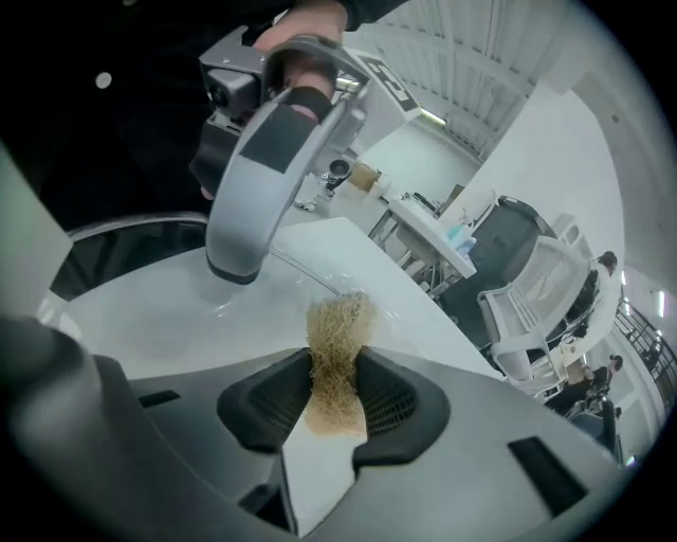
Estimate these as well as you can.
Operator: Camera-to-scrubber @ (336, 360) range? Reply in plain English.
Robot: That's 0.089 meters.
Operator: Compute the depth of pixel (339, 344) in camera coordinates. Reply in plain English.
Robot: Around 0.090 meters.
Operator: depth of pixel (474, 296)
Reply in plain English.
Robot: I'd estimate 0.894 meters.
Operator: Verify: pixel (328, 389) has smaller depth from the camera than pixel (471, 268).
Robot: Yes
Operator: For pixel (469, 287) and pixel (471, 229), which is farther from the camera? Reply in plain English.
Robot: Pixel (469, 287) is farther.
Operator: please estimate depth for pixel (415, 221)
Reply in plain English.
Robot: Maybe 0.611 meters.
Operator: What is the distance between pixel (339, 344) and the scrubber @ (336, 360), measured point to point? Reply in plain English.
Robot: Around 0.010 meters, point to point.
